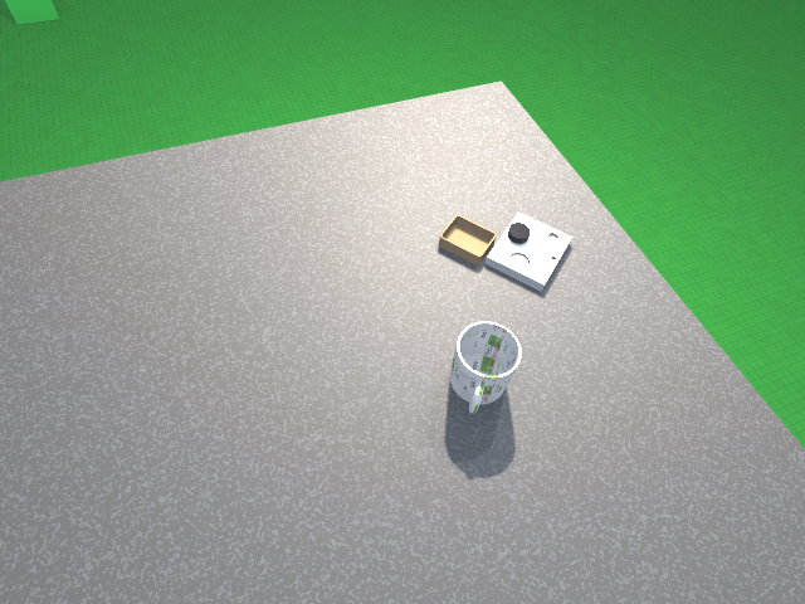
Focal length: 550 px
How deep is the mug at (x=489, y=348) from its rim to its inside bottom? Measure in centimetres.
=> 7 cm
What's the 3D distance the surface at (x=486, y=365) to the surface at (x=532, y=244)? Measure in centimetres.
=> 23 cm
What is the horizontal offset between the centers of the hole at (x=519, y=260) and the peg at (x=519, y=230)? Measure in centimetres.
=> 5 cm
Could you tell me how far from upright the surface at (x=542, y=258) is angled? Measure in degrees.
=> 90 deg
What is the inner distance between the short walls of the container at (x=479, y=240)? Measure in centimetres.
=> 7 cm
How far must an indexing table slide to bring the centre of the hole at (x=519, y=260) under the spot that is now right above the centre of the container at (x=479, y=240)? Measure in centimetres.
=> 9 cm
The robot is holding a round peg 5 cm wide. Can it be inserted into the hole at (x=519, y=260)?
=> No
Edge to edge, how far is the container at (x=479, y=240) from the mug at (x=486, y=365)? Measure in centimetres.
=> 16 cm
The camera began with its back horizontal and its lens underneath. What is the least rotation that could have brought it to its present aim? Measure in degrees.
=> 35 deg
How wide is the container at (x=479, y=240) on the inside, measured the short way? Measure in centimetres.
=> 5 cm
